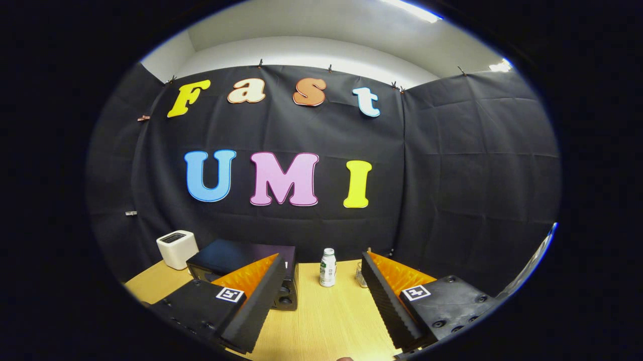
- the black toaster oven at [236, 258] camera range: 404 millimeters.
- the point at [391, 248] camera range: 1042 millimeters.
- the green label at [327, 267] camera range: 522 millimeters.
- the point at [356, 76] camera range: 973 millimeters.
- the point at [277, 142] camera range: 827 millimeters.
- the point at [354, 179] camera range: 951 millimeters.
